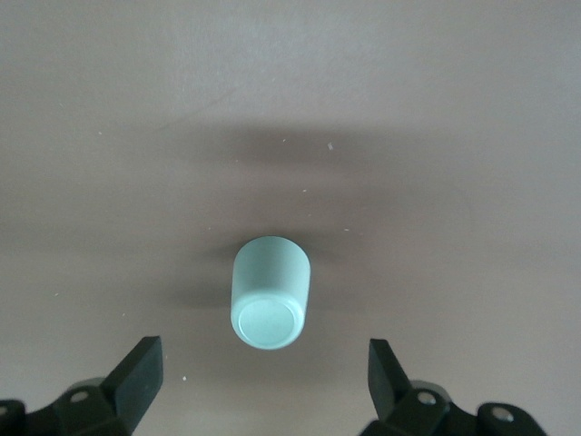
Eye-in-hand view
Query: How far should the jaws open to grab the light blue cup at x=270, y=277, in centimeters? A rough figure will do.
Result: 6 centimeters
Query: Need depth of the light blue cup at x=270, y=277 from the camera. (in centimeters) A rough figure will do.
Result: 28 centimeters
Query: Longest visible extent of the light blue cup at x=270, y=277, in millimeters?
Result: 101 millimeters
